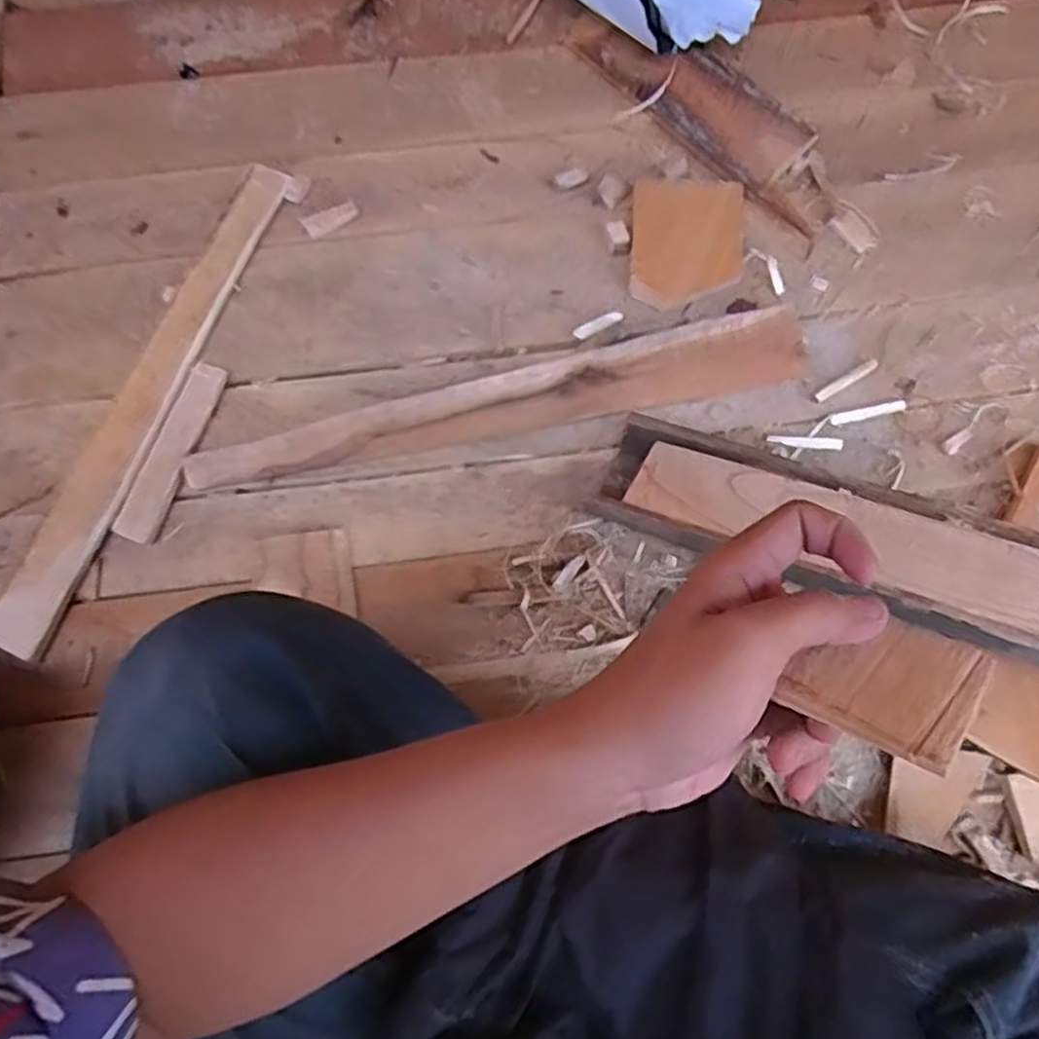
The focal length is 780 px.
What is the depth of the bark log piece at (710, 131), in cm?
68.8
